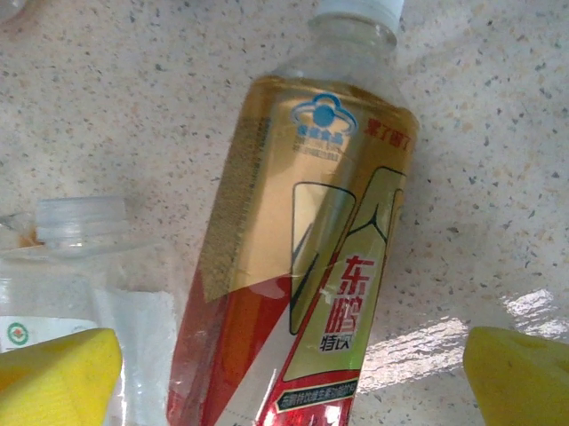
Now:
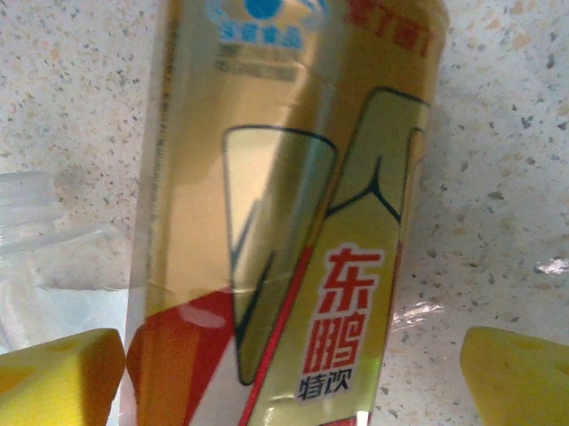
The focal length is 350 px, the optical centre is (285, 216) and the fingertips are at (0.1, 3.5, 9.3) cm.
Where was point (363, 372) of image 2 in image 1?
[358, 338]
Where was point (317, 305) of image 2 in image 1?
[336, 289]
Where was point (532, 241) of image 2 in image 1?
[478, 263]
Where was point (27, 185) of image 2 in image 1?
[111, 206]
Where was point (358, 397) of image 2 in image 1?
[354, 355]
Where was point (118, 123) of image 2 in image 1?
[177, 163]
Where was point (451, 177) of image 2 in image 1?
[422, 215]
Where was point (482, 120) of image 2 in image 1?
[443, 176]
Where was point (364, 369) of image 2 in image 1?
[359, 336]
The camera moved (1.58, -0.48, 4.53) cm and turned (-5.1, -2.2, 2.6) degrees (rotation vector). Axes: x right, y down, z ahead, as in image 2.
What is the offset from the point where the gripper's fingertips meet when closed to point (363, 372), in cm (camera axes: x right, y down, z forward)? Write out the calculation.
Same point in image 1: (358, 338)
Lens distortion: small
With the camera's turn undone = (358, 338) rotated by (5.1, 2.2, -2.6) degrees = (375, 301)
Parallax in y = 301 − 372 = -71 px
Pixels from centre = 301 − 216 = 85 px
Depth = (focal length × move down − pixels from centre × move ahead) ÷ parallax = (350 × (-0.48) − 85 × 4.53) ÷ (-71) = (-168 − 385.05) ÷ (-71) = -553.05 ÷ (-71) = 7.8 cm
Right of the camera = (x − centre x) × depth ÷ focal length = (363 − 285) × 7.8 ÷ 350 = 1.7 cm
Down from the camera = (y − centre y) × depth ÷ focal length = (372 − 216) × 7.8 ÷ 350 = 3.5 cm
From the fingertips = (right, down, depth) − fingertips = (1.7, 3.5, 7.8) − (0.1, 3.5, 9.3) = (1.6, 0.0, -1.5) cm
Would the fingertips close on that exact spot? yes
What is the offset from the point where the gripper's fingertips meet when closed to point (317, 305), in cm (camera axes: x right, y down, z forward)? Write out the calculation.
Same point in image 1: (336, 289)
Lens distortion: small
With the camera's turn undone = (336, 289) rotated by (5.1, 2.2, -2.6) degrees = (352, 255)
Parallax in y = 255 − 305 = -50 px
Pixels from centre = 255 − 216 = 39 px
Depth = (focal length × move down − pixels from centre × move ahead) ÷ parallax = (350 × (-0.48) − 39 × 4.53) ÷ (-50) = (-168 − 176.67) ÷ (-50) = -344.67 ÷ (-50) = 6.9 cm
Right of the camera = (x − centre x) × depth ÷ focal length = (317 − 285) × 6.9 ÷ 350 = 0.6 cm
Down from the camera = (y − centre y) × depth ÷ focal length = (305 − 216) × 6.9 ÷ 350 = 1.8 cm
From the fingertips = (right, down, depth) − fingertips = (0.6, 1.8, 6.9) − (0.1, 3.5, 9.3) = (0.5, -1.7, -2.4) cm
Would the fingertips close on that exact spot? no
